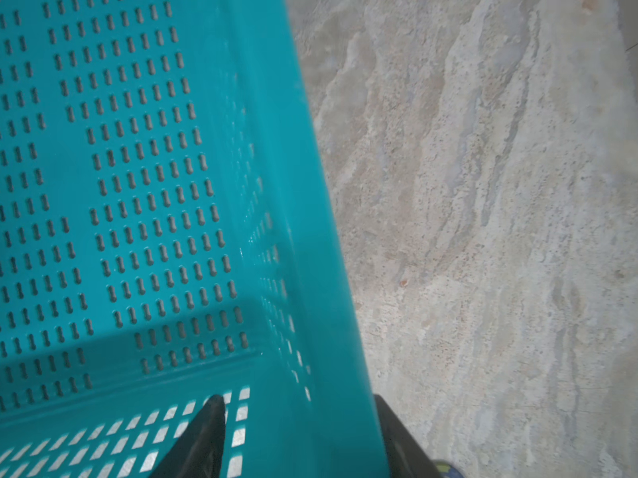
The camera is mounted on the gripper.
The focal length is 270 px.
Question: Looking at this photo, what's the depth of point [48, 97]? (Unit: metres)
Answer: About 0.153 m

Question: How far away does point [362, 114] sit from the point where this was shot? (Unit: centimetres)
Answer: About 18.3 cm

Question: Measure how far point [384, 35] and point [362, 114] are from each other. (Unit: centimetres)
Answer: About 5.1 cm

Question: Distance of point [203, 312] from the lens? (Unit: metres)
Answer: About 0.160 m

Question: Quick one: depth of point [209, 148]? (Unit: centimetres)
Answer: About 16.2 cm

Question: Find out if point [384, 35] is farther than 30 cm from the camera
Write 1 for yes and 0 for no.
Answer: 0

